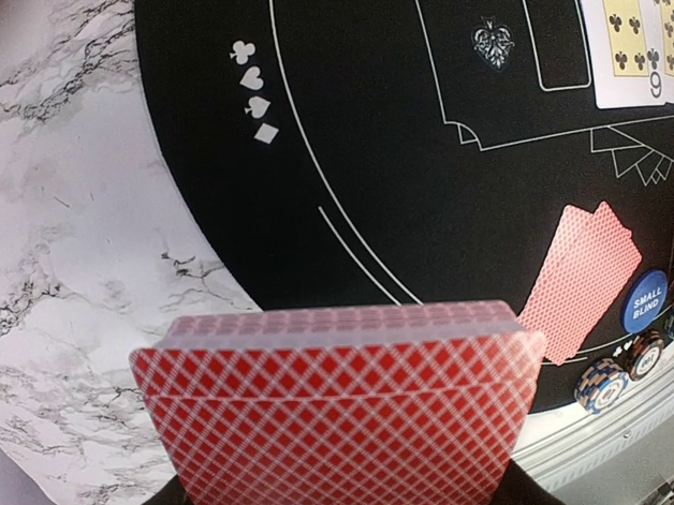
Q1. The red-backed deck near (338, 415) and the surface at (176, 39): which is further from the camera?
A1. The surface at (176, 39).

Q2. Which has the larger depth value, the surface at (215, 295) or the surface at (275, 91)?
A2. The surface at (215, 295).

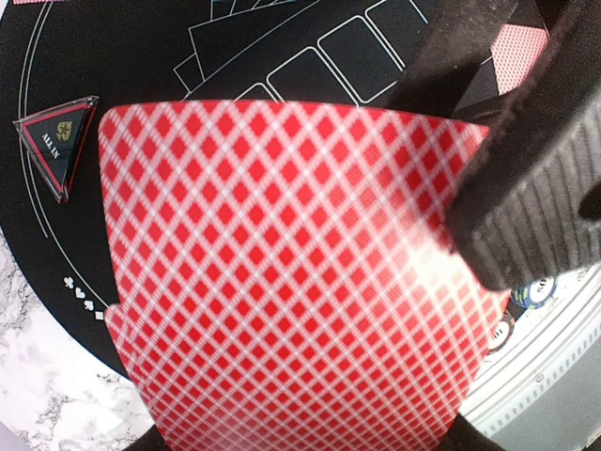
Q3. The triangular marker near (58, 140) and the surface at (566, 300): which is further from the camera?
A3. The surface at (566, 300).

Q4. Which has the larger depth value, the surface at (320, 281) or the surface at (181, 66)?
A4. The surface at (181, 66).

